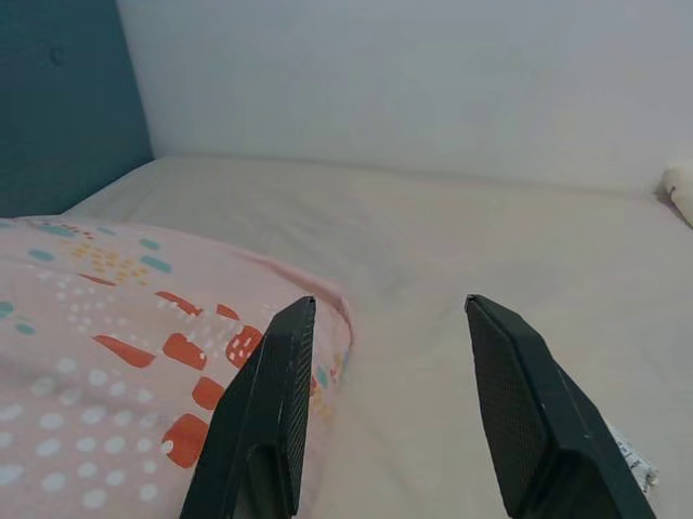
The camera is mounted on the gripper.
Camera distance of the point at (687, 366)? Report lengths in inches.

21.3 inches

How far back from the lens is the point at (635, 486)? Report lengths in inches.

2.4 inches

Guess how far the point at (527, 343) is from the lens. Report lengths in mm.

84 millimetres

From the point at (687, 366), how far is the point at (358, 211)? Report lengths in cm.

57.2 centimetres

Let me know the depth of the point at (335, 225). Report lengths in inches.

32.6 inches

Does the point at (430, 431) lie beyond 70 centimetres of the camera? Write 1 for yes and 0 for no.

0

